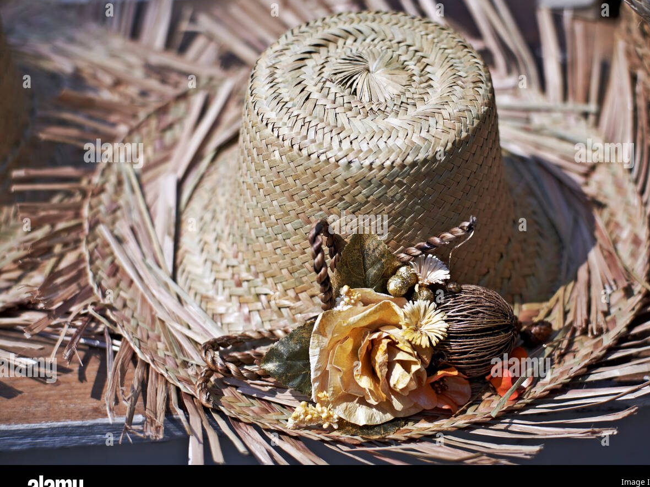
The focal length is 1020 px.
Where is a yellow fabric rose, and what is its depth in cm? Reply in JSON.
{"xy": [367, 361], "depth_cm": 62.2}
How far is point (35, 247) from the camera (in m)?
0.750
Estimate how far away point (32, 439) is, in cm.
66.1
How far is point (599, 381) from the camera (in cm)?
67.1
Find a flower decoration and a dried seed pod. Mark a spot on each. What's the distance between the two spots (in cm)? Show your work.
Flower decoration: pixel (384, 343), depth: about 61.7 cm
Dried seed pod: pixel (476, 329), depth: about 63.6 cm
Offset in the image plane: about 5.8 cm
Depth offset = 63.6 - 61.7 = 1.9 cm
Straight-line distance = sqrt(offset in the image plane^2 + depth offset^2) = sqrt(5.8^2 + 1.9^2) = 6.1 cm
